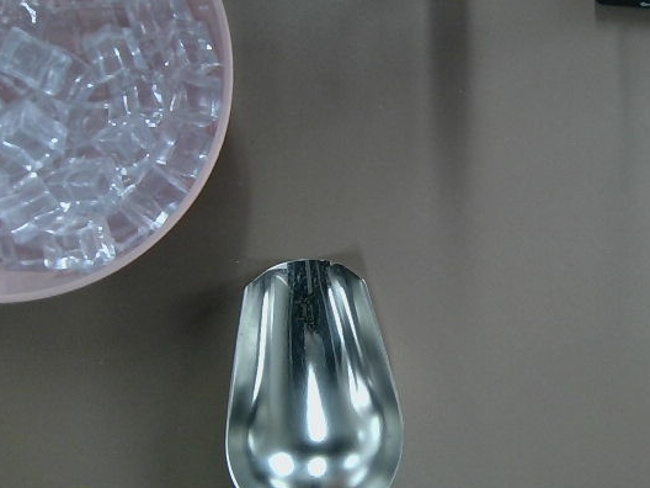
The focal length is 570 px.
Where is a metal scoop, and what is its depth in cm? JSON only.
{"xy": [314, 436], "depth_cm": 32.1}
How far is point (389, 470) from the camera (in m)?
0.32
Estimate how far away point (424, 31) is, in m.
0.35
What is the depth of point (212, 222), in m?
0.34
